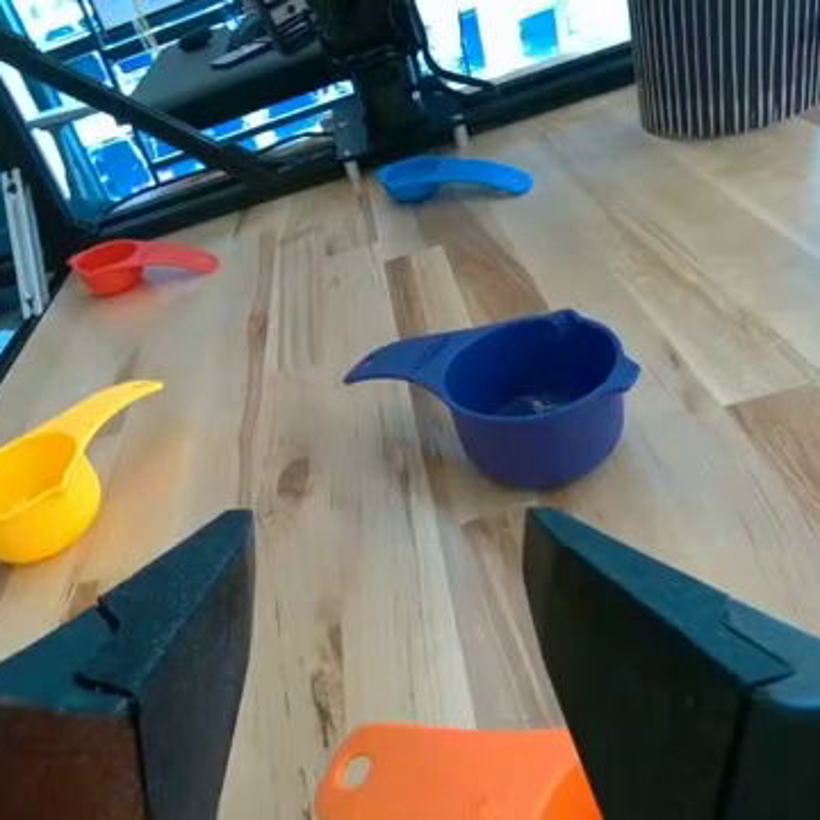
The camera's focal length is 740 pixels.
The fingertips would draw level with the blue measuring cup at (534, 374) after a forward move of 0.23 m.
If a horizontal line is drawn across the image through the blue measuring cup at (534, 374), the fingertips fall below it.
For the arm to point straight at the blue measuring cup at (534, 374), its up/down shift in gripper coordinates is 0.05 m down.
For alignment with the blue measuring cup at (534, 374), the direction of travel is right.
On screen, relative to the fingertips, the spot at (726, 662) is lower.
